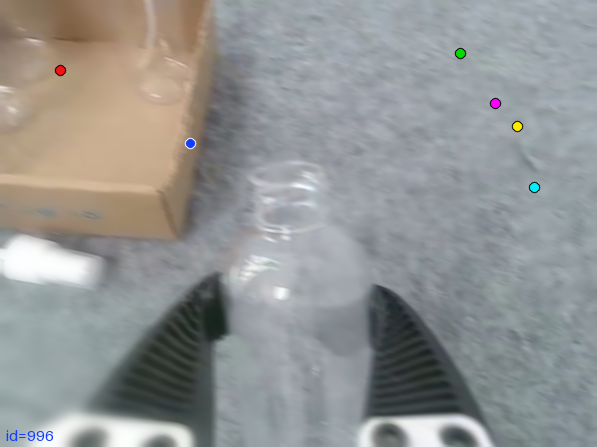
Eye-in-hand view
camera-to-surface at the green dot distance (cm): 31
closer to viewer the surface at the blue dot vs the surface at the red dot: surface at the blue dot
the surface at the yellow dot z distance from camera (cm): 28
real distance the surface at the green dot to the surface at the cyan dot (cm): 12
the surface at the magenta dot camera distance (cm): 29
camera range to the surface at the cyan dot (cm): 26
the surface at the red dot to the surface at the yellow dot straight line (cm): 31
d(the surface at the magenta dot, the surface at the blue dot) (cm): 21
